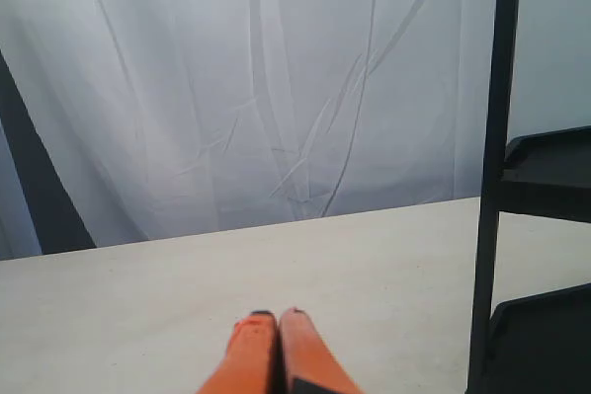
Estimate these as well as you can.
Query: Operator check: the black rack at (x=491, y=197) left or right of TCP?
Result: right
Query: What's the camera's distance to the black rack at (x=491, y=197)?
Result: 318 mm
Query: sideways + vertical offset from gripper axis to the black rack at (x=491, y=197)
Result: 140 mm right, 29 mm down
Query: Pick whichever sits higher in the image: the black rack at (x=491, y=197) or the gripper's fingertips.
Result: the black rack at (x=491, y=197)
